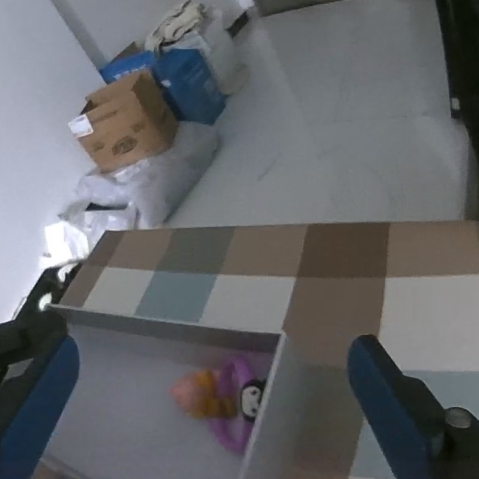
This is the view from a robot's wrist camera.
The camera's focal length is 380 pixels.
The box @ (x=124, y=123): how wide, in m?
0.292
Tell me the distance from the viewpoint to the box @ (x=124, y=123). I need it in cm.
108.2
